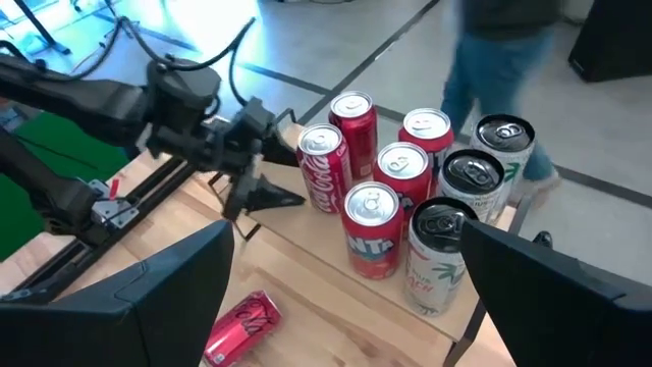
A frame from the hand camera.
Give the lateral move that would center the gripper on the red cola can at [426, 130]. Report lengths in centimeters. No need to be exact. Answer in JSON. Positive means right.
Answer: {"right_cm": 11}
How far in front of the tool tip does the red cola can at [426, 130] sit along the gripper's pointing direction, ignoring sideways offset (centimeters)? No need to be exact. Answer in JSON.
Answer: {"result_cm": 29}
